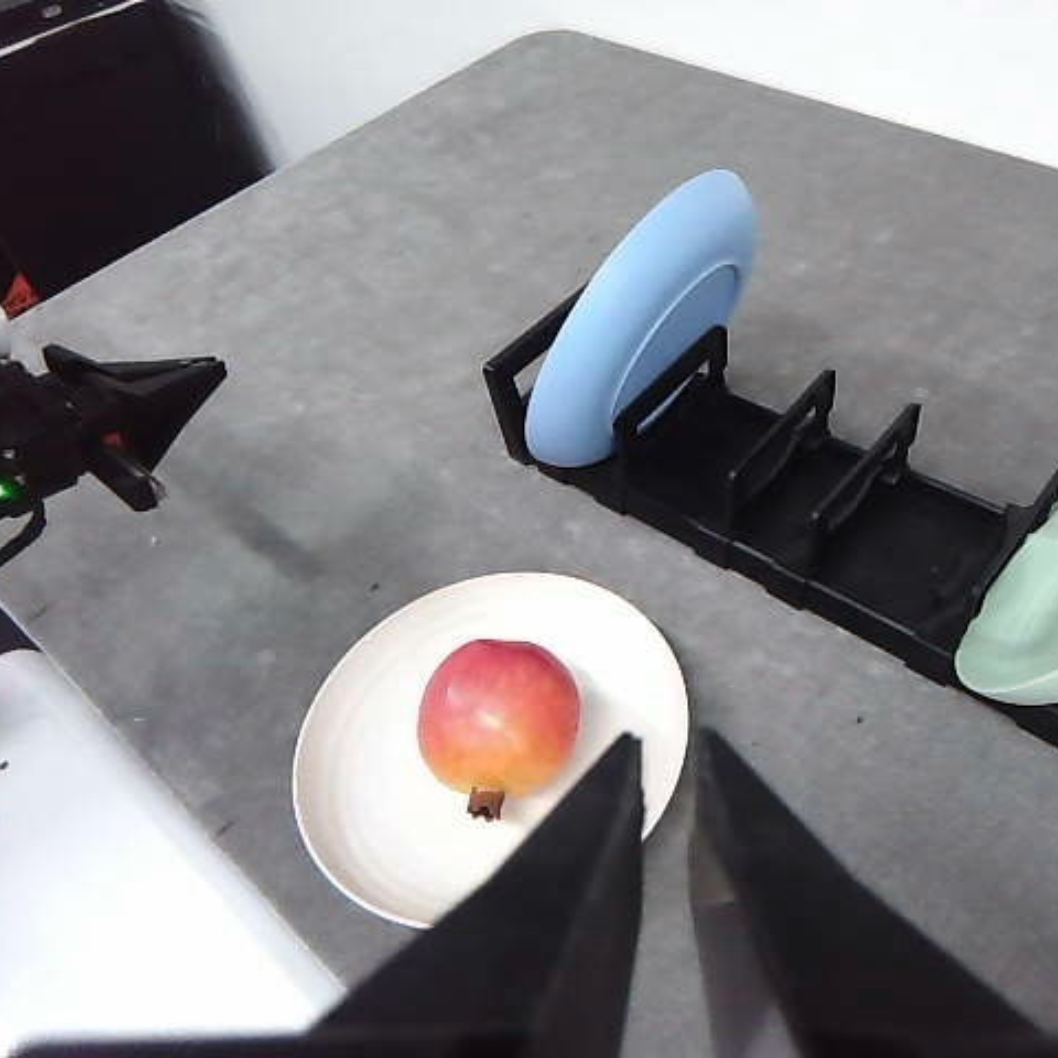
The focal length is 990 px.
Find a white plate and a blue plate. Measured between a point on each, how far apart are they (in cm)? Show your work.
White plate: at (393, 838), depth ≈ 49.0 cm
Blue plate: at (673, 281), depth ≈ 51.1 cm
Difference in the image plane ≈ 31.1 cm
Depth difference = 51.1 - 49.0 = 2.1 cm
Straight-line distance = √(difference in the image plane² + depth difference²) = √(31.1² + 2.1²) = 31.2 cm
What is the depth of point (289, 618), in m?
0.596
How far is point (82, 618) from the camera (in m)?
0.611
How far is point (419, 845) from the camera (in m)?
0.488
